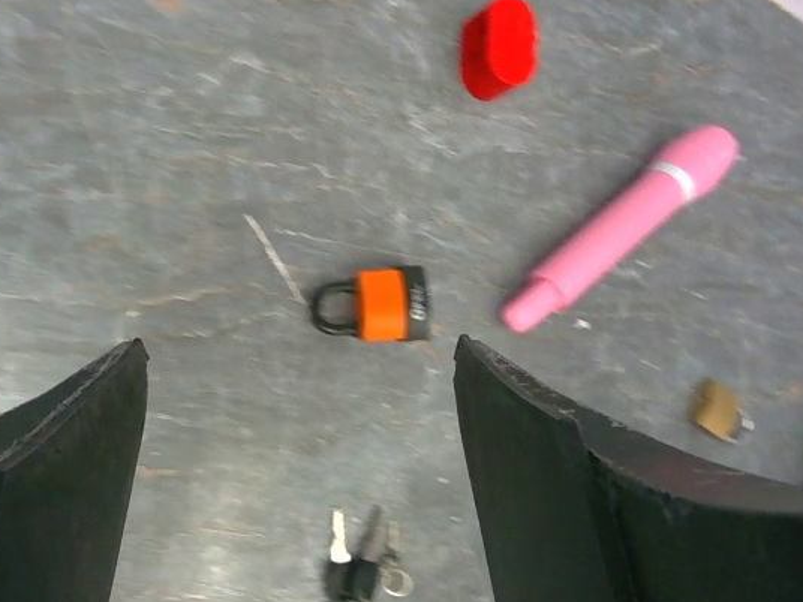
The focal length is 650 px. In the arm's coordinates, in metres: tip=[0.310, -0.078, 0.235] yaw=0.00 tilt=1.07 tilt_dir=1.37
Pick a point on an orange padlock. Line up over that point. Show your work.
Orange padlock: pixel (385, 304)
Where the gripper would land: (164, 370)
Offset right in the picture ≈ 0.124 m
Offset up in the picture ≈ 0.039 m
Picture right, in the arm's axes = (cos(yaw), sin(yaw)) = (cos(0.00), sin(0.00)) = (1.000, 0.000)
Picture up, in the arm's axes = (-sin(yaw), cos(yaw)) = (0.000, 1.000)
Move = offset right × picture right + offset up × picture up = 0.124 × (1.000, 0.000) + 0.039 × (0.000, 1.000) = (0.124, 0.039) m
Goal = tip + move = (0.310, -0.078) + (0.124, 0.039) = (0.434, -0.039) m
Distance to move = √(0.124² + 0.039²) = 0.130 m
Lined up before moving (within 0.02 m)? 0.130 ≥ 0.02, so no
